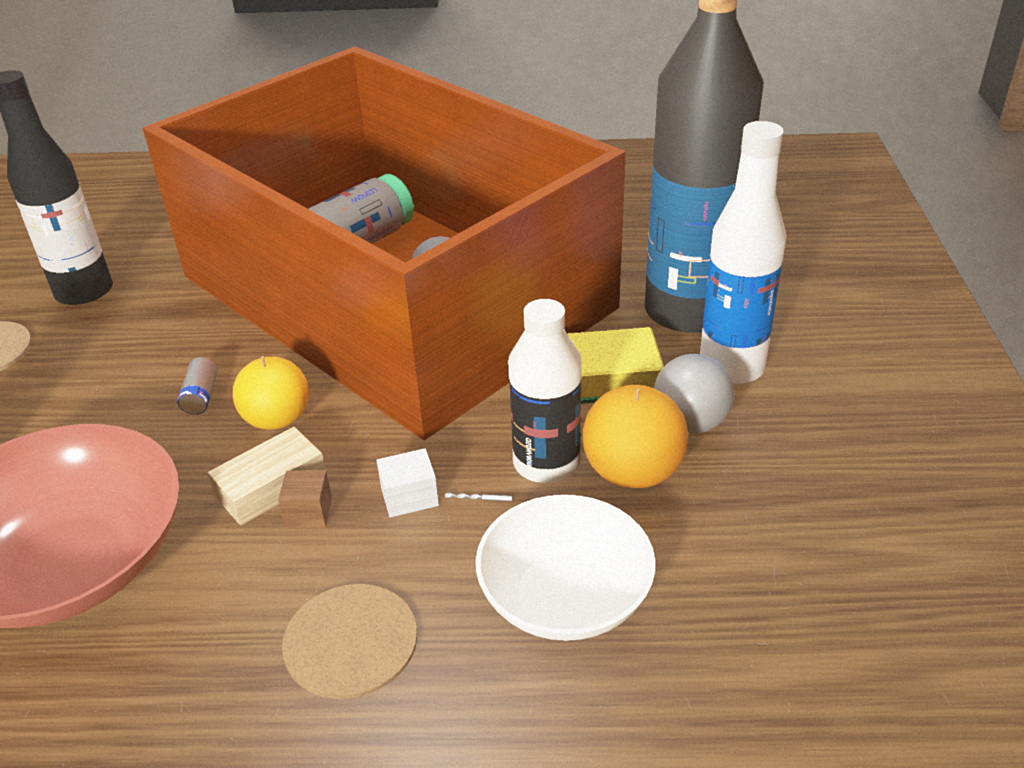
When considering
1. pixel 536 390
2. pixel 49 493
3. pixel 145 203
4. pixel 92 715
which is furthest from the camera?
pixel 145 203

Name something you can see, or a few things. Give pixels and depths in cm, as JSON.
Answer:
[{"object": "bowl", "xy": [565, 566], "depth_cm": 75.2}, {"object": "bottle", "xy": [545, 396], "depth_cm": 76.6}]

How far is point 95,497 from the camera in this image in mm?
817

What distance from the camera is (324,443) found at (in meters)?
0.870

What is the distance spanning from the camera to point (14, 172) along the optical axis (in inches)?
37.59

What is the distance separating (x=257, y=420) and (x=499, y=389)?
0.214 metres

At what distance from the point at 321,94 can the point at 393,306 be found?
1.323 feet

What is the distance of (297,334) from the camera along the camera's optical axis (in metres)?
0.947

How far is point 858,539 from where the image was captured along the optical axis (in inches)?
30.23

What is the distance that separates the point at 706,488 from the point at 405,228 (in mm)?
493

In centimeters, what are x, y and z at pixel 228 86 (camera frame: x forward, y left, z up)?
(341.3, 95.2, 99.9)

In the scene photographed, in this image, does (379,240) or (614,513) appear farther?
(379,240)

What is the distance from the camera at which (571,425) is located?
31.31 inches

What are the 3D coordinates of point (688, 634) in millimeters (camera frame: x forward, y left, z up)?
(707, -123, -174)

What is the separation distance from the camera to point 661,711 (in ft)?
2.170

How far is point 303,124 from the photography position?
1.090 m

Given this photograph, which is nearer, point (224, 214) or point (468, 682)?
point (468, 682)

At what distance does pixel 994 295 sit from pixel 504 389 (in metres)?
1.831
